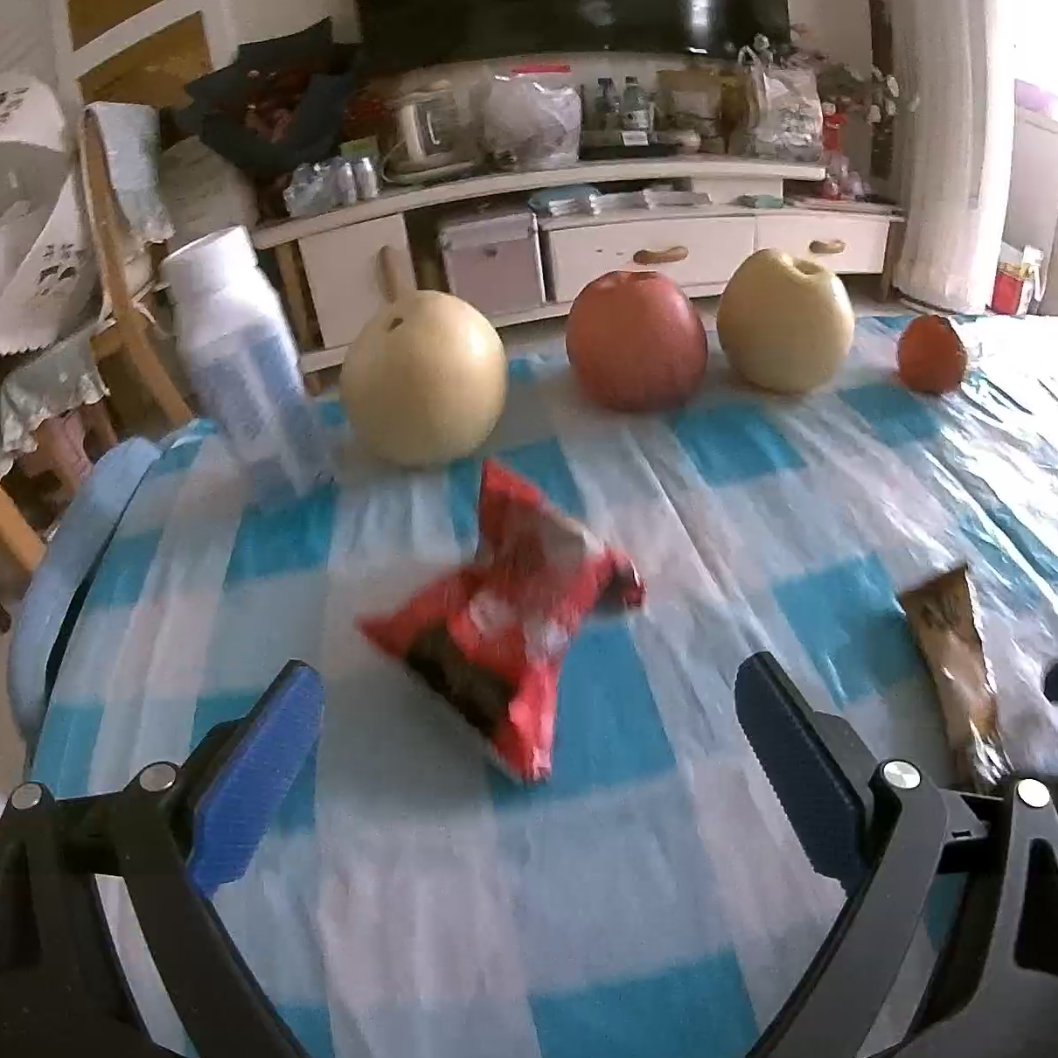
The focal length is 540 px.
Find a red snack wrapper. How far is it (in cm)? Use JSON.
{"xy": [489, 632], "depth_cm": 14.7}
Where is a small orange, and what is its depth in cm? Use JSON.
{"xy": [930, 348], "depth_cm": 24.5}
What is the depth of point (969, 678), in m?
0.126
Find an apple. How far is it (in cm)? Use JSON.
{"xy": [426, 368], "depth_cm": 21.6}
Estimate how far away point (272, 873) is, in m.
0.123
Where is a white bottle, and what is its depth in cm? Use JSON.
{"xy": [236, 344], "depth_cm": 18.7}
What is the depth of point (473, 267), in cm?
108.0
